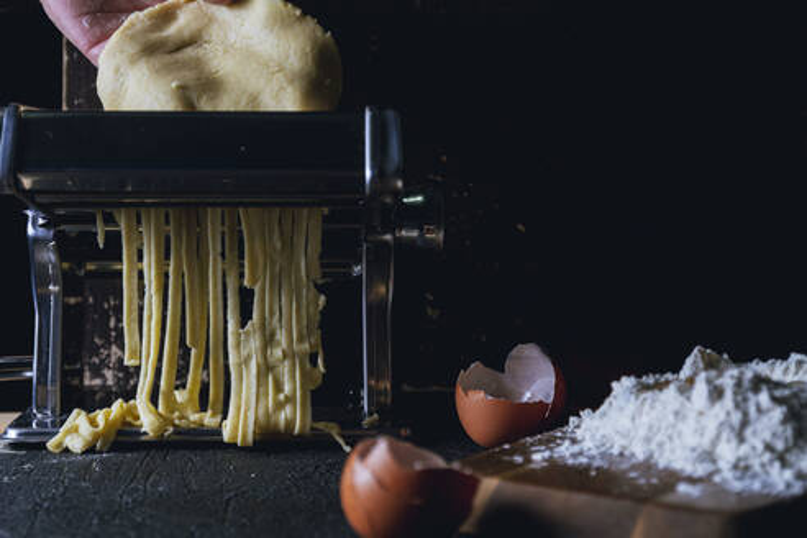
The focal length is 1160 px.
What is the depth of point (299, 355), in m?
0.535
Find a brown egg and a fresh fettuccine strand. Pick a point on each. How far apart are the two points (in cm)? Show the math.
Brown egg: pixel (510, 397), depth ≈ 55.6 cm
Fresh fettuccine strand: pixel (233, 327), depth ≈ 53.5 cm
Difference across the image ≈ 13.5 cm
Depth difference = 55.6 - 53.5 = 2.1 cm
Total distance = √(difference across the image² + depth difference²) = √(13.5² + 2.1²) = 13.7 cm
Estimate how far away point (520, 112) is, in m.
0.641
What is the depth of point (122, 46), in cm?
52.5
